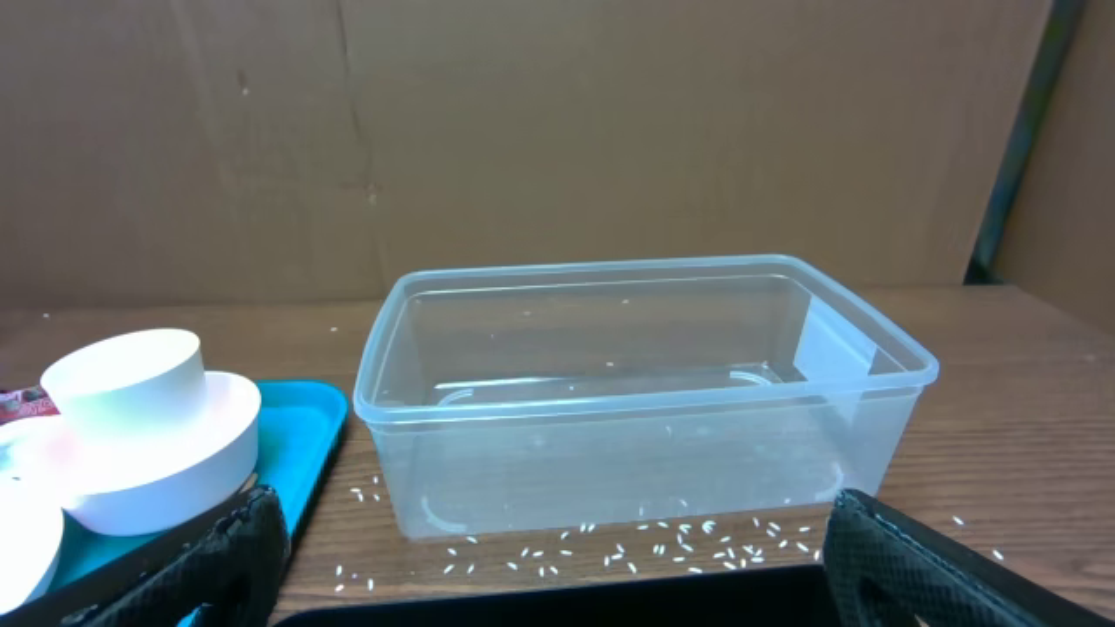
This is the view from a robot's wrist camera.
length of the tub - 30.4 cm.
